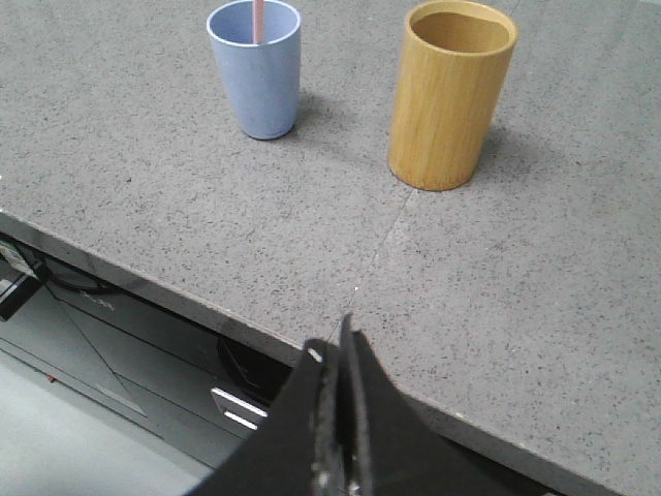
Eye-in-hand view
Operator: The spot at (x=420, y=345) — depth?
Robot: 35 centimeters
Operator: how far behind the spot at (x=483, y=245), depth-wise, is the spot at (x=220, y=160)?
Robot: 7 centimeters
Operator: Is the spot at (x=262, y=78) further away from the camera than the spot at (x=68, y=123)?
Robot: no
